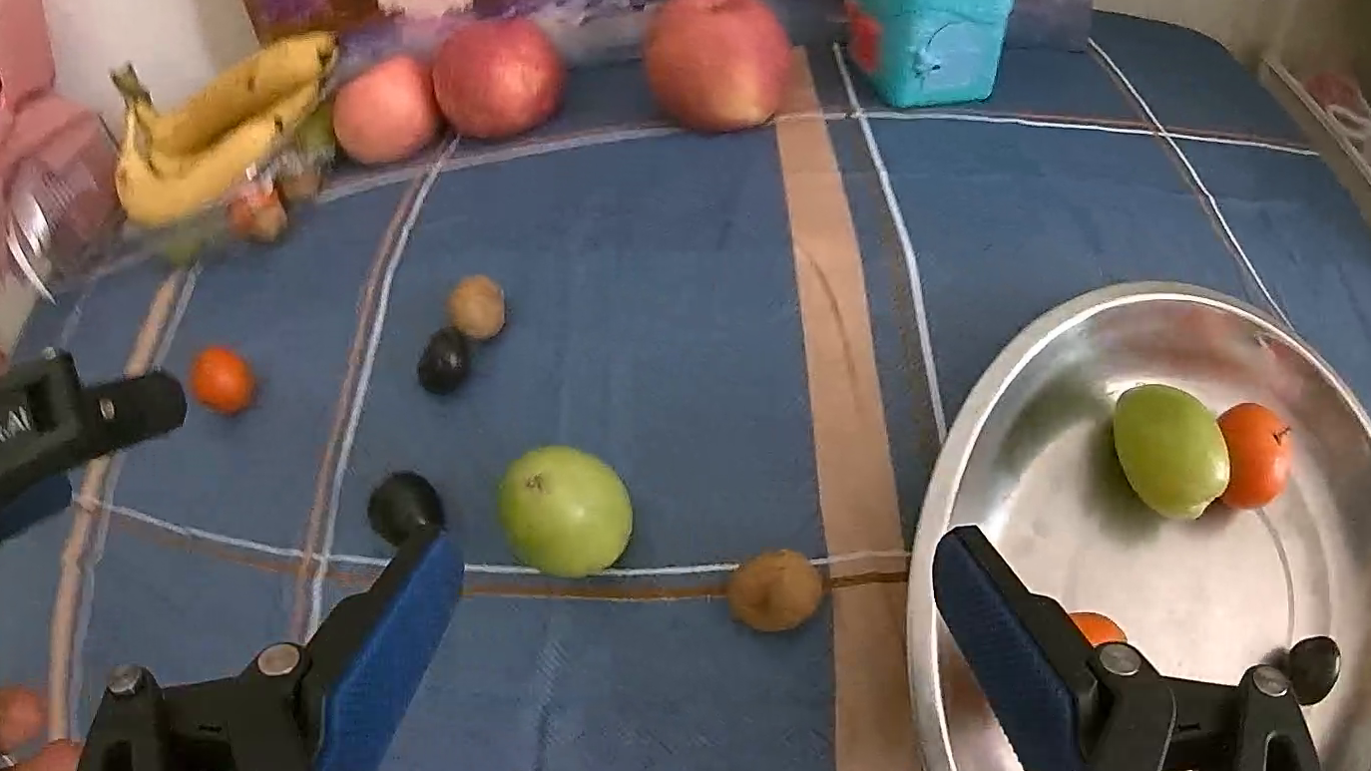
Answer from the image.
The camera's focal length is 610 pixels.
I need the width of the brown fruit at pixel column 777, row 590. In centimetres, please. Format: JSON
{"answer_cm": 2.9}
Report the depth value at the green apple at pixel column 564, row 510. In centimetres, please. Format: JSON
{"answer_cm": 16.0}
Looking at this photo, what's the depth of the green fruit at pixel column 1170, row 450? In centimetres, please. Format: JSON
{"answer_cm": 15.1}
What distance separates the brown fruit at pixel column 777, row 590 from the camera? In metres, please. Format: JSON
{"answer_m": 0.163}
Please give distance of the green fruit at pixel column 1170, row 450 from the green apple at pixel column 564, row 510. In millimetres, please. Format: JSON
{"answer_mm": 189}
